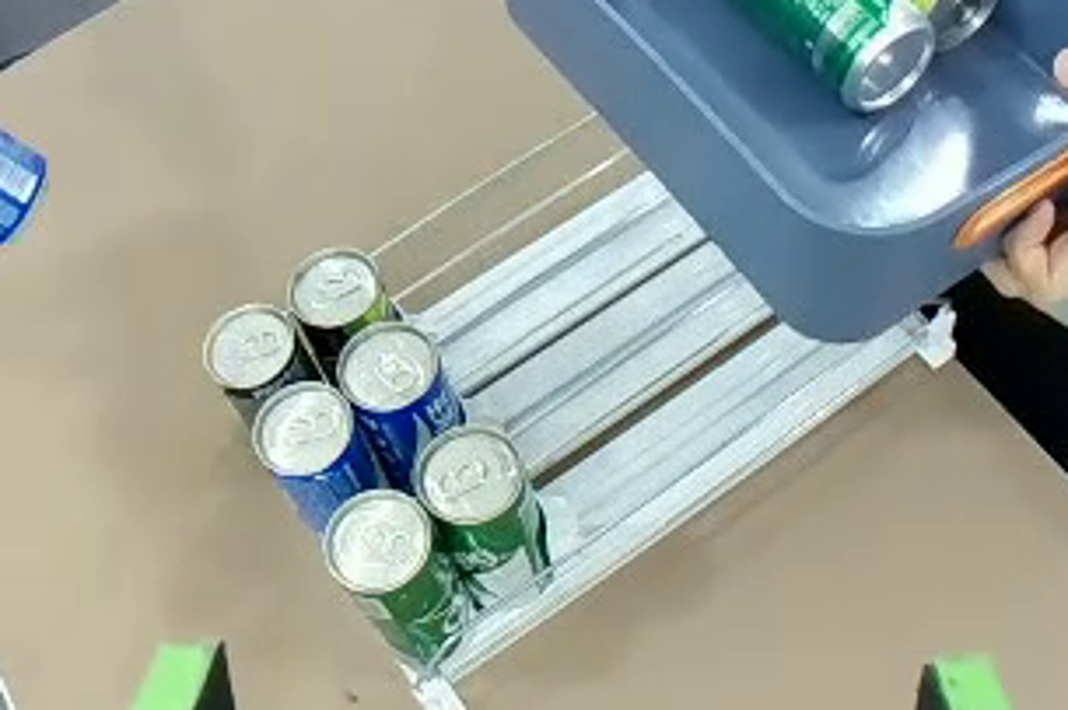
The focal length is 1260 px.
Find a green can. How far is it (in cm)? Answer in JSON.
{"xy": [386, 561], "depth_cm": 57.7}
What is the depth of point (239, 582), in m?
0.730
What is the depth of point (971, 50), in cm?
54.0
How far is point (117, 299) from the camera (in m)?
0.849
